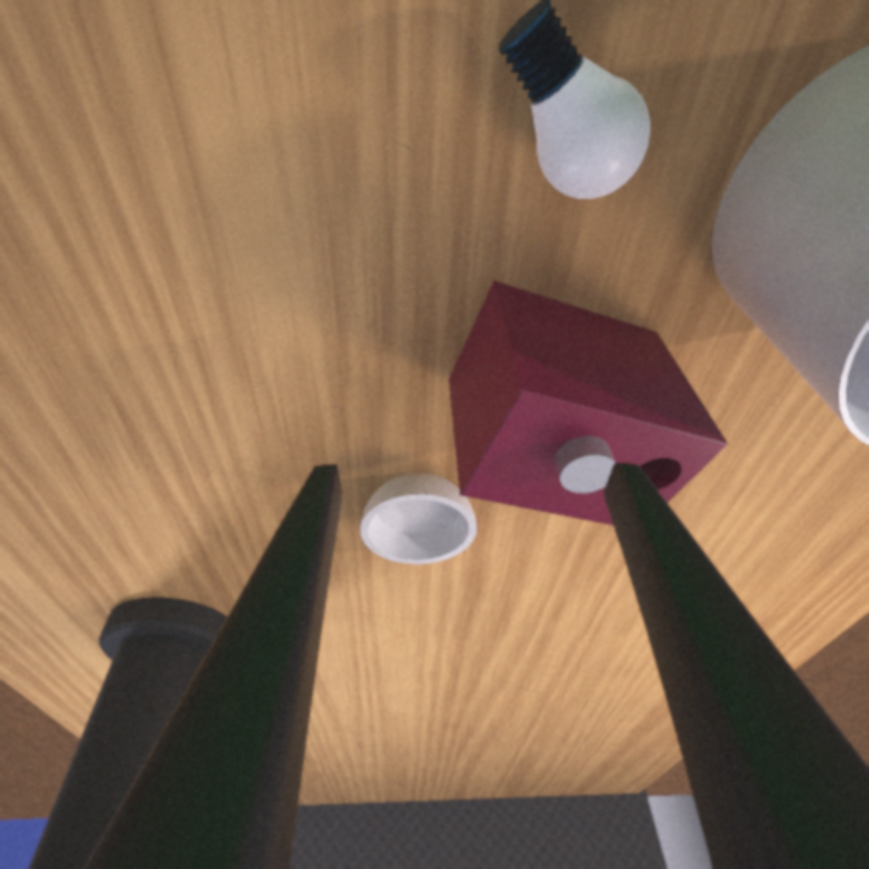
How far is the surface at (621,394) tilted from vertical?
0°
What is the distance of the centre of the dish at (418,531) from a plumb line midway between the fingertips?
149 millimetres
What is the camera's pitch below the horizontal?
46°
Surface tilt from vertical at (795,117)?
0°
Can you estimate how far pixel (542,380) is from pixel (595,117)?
73 millimetres
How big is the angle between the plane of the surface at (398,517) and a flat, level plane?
0°
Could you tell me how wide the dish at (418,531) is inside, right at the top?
55 millimetres
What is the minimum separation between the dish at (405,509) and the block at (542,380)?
56 millimetres
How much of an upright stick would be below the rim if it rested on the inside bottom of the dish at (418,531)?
16 millimetres
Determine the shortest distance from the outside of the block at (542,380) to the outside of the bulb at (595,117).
42 millimetres
